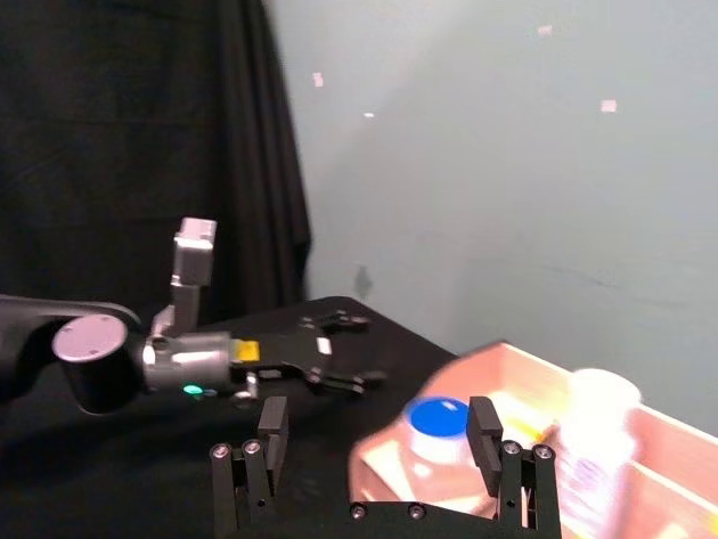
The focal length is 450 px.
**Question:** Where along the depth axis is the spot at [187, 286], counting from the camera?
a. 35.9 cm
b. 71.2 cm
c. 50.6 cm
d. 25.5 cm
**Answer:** a. 35.9 cm

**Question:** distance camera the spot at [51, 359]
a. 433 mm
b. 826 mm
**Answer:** a. 433 mm

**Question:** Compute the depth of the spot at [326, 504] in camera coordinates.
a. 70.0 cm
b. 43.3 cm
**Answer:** b. 43.3 cm

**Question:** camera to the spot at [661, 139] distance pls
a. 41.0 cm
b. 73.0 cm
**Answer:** a. 41.0 cm

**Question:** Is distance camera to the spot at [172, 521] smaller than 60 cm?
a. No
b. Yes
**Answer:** b. Yes

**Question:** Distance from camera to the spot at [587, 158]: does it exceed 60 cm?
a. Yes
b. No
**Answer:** b. No

